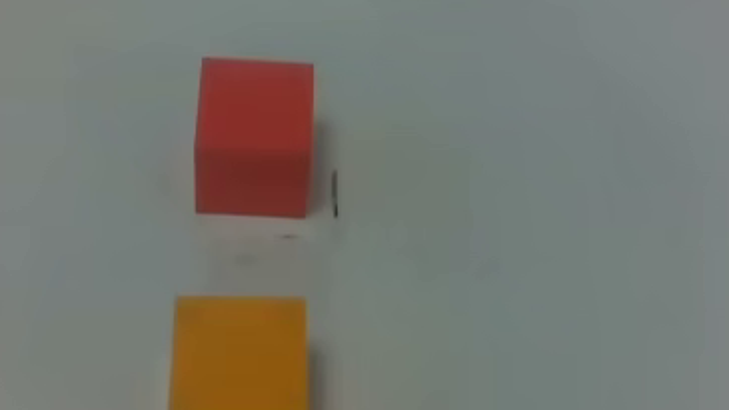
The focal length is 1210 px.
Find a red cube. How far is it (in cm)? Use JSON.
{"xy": [252, 147], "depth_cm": 40.8}
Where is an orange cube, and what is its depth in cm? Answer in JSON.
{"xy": [238, 365], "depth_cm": 35.8}
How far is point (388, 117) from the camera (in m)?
0.473
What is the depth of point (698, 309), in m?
0.427
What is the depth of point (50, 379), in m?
0.391
